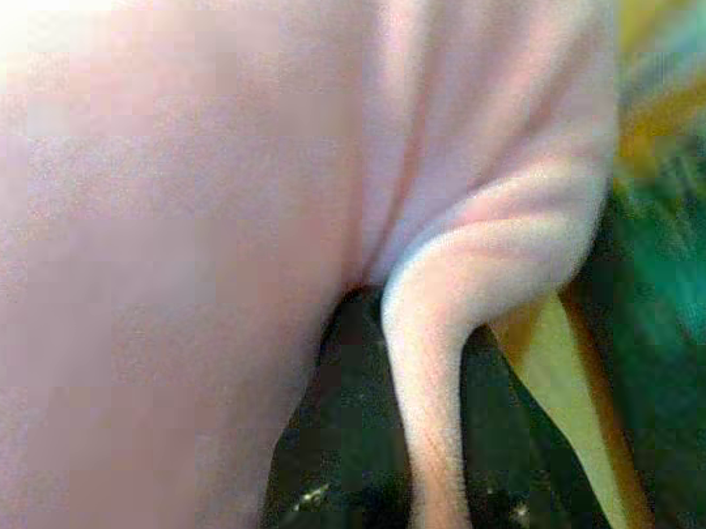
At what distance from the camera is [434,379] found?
0.066m

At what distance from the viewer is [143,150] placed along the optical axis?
62 millimetres

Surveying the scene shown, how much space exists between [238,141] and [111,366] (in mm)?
31

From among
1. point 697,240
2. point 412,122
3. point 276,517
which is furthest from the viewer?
point 697,240

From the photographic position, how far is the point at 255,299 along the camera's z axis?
72 mm

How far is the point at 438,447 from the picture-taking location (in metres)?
0.061

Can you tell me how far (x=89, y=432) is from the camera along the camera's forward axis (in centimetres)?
6.2

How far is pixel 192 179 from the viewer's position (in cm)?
6.4

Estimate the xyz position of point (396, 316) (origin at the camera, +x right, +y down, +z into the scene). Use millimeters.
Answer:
(6, 7, 74)

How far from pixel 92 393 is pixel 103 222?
20mm

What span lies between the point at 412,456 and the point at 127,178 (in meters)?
0.046

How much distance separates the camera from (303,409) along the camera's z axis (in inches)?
2.52

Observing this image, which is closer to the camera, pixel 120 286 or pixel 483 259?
pixel 120 286

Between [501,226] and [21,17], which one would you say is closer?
[21,17]

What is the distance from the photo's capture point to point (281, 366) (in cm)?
7.7

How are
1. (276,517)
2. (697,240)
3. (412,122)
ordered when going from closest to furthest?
(276,517) < (412,122) < (697,240)

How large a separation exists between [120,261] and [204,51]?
0.027m

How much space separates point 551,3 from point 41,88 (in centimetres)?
7.8

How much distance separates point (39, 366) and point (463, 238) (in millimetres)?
61

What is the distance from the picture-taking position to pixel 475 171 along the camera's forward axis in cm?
9.1

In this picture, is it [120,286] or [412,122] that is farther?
[412,122]

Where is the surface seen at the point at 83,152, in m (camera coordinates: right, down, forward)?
(-0.030, -0.013, 0.060)

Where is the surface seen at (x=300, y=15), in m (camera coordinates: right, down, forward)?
(-0.007, -0.032, 0.070)
